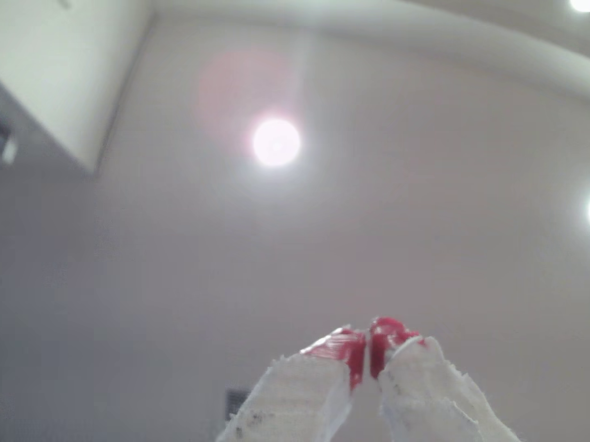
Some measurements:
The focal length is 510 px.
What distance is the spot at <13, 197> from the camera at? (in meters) I'd estimate 0.456 m.
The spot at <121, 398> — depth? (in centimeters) Roughly 41.9 cm from the viewpoint.
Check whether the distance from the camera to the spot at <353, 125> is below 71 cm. yes
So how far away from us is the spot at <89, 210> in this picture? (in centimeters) Roughly 45.6 cm.
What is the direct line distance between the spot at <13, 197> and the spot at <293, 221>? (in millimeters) It comes to 303 mm.
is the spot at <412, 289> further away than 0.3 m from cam yes
